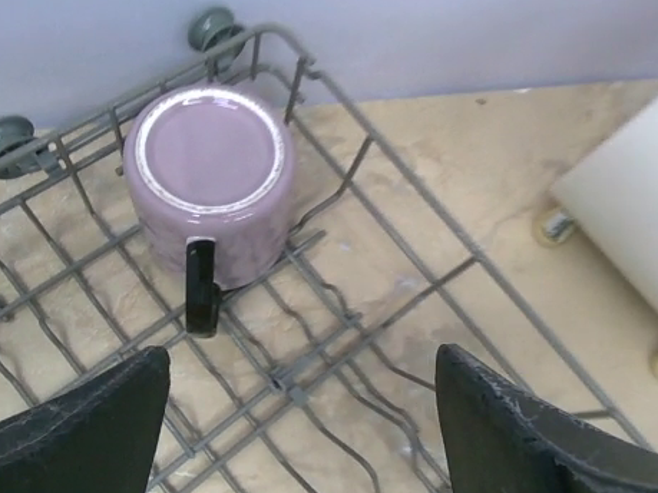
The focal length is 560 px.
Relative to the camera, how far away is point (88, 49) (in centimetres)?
31.0

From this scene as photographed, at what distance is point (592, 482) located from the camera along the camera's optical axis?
62 mm

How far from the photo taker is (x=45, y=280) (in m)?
0.324

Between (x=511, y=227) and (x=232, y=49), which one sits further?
(x=511, y=227)

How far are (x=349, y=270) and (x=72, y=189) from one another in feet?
0.590

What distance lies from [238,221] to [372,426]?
0.510ft

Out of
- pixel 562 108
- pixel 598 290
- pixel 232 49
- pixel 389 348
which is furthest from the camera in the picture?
pixel 562 108

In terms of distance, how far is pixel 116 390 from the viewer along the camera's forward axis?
0.111 metres

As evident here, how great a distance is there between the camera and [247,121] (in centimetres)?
28.0

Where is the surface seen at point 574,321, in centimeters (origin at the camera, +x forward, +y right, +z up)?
(38.4, 17.1, -5.2)

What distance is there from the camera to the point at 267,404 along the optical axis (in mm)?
325

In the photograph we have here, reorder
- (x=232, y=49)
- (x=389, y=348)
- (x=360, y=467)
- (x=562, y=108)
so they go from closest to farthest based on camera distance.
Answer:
(x=232, y=49), (x=360, y=467), (x=389, y=348), (x=562, y=108)

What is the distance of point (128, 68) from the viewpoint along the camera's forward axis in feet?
1.073

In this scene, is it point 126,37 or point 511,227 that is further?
point 511,227

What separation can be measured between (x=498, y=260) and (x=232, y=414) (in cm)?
20.7

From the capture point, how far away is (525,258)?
15.48 inches

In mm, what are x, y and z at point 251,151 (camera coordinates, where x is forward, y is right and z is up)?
(276, -38, 47)

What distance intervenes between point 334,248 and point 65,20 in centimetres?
19.8

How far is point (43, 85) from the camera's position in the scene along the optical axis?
1.069 feet

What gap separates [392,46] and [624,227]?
0.594ft

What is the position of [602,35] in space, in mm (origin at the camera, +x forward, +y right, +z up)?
(404, 198, 153)

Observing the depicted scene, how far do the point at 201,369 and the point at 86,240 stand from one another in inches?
4.13

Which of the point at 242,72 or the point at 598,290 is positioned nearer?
the point at 242,72
